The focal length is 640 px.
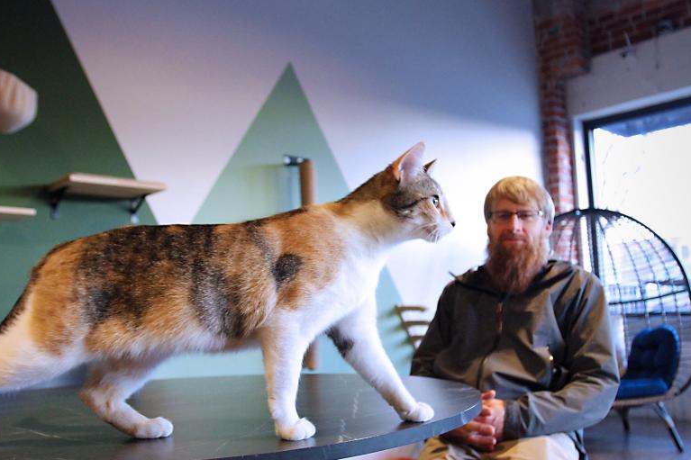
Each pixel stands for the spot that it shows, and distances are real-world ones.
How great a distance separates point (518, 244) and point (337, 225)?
2.74ft

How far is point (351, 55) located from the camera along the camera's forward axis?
12.5ft

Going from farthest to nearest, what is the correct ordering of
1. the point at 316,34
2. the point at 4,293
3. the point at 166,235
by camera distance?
1. the point at 316,34
2. the point at 4,293
3. the point at 166,235

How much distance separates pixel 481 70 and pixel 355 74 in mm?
1276

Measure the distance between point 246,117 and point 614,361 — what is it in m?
2.25

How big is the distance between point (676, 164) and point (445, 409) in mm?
4239

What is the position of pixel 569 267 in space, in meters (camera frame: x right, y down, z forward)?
(0.62, 0.10, 1.75)

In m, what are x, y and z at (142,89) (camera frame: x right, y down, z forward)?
(-0.92, -0.64, 2.94)

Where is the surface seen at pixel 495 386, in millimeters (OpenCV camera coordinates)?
(382, 398, 1601)

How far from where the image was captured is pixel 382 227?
1.11m

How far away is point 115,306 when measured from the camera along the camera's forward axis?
95cm

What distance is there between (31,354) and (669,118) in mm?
4889

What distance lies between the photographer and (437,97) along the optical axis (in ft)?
14.0

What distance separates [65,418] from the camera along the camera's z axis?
1.23m

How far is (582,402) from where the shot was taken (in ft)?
4.93

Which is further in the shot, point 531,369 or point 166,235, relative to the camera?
point 531,369

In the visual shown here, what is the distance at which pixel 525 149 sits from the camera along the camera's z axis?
483cm

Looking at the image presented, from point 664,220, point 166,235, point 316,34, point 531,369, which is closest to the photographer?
point 166,235

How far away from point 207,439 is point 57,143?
208 cm

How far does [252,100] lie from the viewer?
331 cm

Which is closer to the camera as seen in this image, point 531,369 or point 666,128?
point 531,369

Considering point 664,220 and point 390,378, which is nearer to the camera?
point 390,378

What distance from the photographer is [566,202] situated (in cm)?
489
